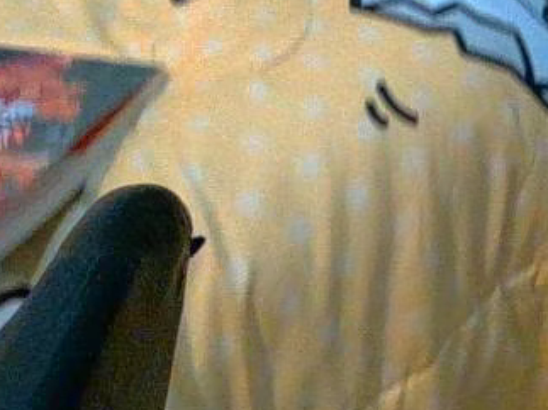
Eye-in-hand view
The range from the camera to the spot at <119, 210> is 9.1cm.
The range from the camera to the spot at <335, 94> is 30.5cm.
In terms of distance to the camera, between the spot at <380, 48> and the spot at <162, 400> the larger belongs to the spot at <380, 48>.
Seen from the camera, the spot at <99, 273> lies at a depth of 7.6cm.
In camera coordinates, the spot at <124, 193> has a depth of 9.7cm.
The spot at <63, 251> appears at a camera distance of 8.3cm.
